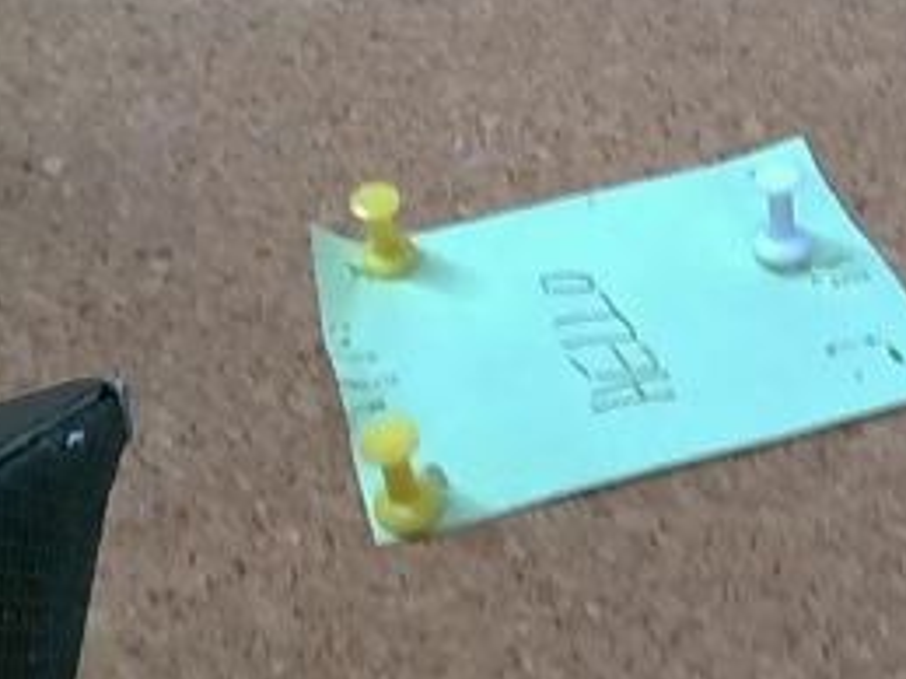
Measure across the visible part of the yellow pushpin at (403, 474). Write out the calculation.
Real span ≈ 1.4 cm
Edge pixels: (393, 419), (416, 536)
Span in pixels = √((416 - 393)² + (536 - 419)²) = 119 px
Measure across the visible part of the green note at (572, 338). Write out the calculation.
Real span ≈ 7.5 cm
Edge pixels: (342, 389), (886, 269)
Span in pixels = √((886 - 342)² + (389 - 269)²) = 557 px
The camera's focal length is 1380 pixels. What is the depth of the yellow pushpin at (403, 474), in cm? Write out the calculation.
Depth = focal length · real span / span in pixels = 1380 · 1.4 / 119 = 16.2 cm
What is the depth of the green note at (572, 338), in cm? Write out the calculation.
Depth = focal length · real span / span in pixels = 1380 · 7.5 / 557 = 18.6 cm
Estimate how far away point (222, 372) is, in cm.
18.2
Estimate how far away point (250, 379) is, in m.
0.181
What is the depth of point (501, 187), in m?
0.205
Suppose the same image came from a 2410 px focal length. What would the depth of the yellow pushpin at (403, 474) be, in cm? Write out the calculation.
Depth = focal length · real span / span in pixels = 2410 · 1.4 / 119 = 28.4 cm
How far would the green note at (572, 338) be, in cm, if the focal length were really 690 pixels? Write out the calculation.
Depth = focal length · real span / span in pixels = 690 · 7.5 / 557 = 9.3 cm
